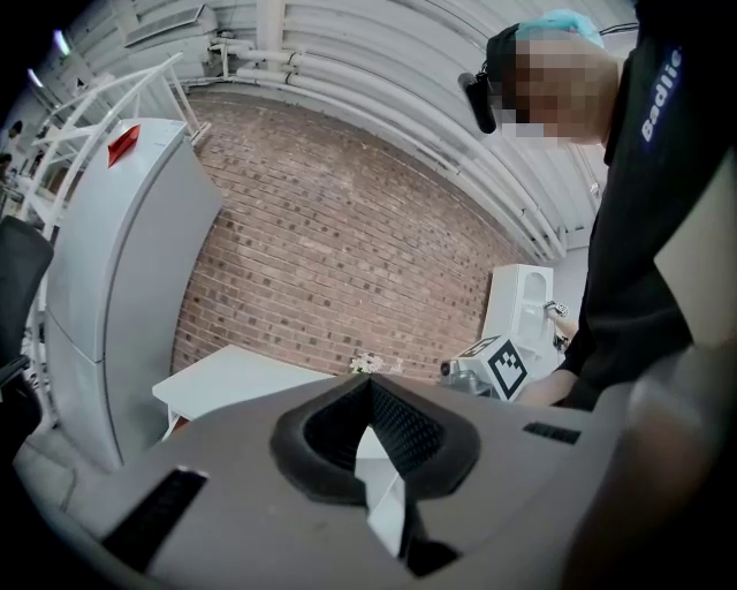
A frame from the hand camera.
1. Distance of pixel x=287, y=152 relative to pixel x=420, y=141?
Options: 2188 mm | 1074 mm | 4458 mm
1074 mm
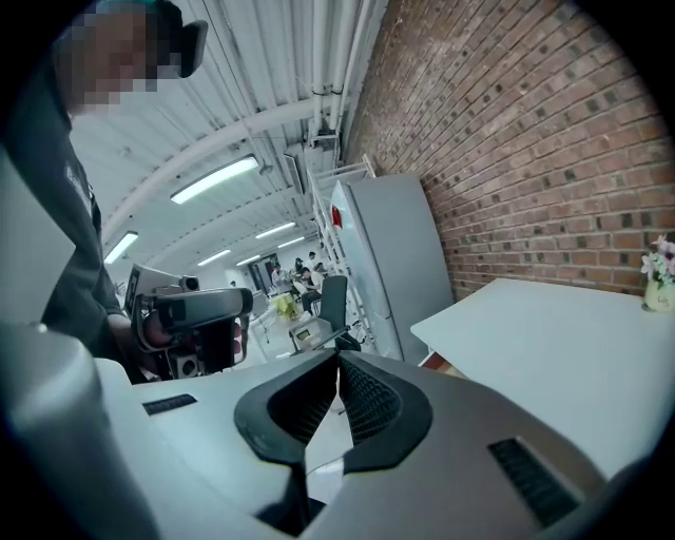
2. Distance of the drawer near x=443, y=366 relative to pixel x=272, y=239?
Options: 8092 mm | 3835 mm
3835 mm
